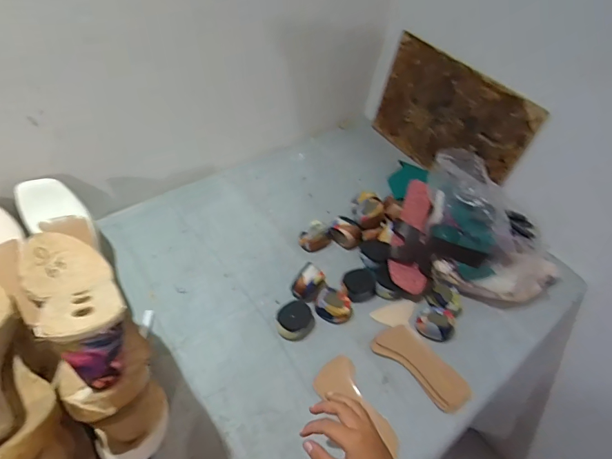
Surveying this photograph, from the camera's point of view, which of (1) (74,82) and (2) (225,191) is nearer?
(1) (74,82)

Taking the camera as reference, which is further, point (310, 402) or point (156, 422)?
point (310, 402)

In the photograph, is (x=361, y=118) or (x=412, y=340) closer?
(x=412, y=340)

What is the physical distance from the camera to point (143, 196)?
81.1 centimetres

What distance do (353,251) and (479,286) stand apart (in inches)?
9.41

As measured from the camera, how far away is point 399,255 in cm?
73.6

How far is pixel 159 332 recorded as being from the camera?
65.9 cm

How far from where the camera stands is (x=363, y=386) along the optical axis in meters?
0.645

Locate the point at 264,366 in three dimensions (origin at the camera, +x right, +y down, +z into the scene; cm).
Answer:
(-6.5, 21.8, 64.3)

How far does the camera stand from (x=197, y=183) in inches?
35.33

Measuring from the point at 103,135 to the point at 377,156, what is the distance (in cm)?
59.7

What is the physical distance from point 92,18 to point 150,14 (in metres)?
0.081

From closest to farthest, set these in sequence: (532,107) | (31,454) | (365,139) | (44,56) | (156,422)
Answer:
(31,454) → (156,422) → (44,56) → (532,107) → (365,139)

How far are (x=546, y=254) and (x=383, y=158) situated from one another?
40.5cm

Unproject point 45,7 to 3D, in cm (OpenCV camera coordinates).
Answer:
(-36.1, -31.0, 56.4)

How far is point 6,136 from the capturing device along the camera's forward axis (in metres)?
0.602

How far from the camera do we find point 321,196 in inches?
35.61

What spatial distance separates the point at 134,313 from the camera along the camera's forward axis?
675 mm

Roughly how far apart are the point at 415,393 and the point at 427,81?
0.645 meters

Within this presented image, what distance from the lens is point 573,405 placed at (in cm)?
91.0

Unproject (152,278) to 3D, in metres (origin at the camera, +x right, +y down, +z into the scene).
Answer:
(-0.273, 0.087, 0.724)

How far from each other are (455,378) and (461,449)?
0.840 m

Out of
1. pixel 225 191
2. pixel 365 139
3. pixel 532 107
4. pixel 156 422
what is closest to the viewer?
pixel 156 422
